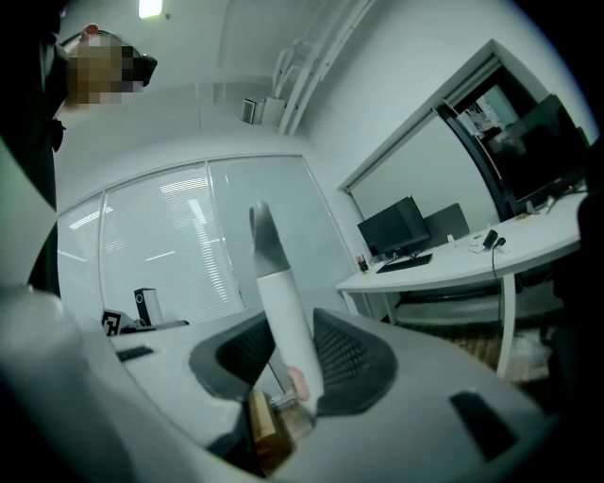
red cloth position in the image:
no red cloth in this image
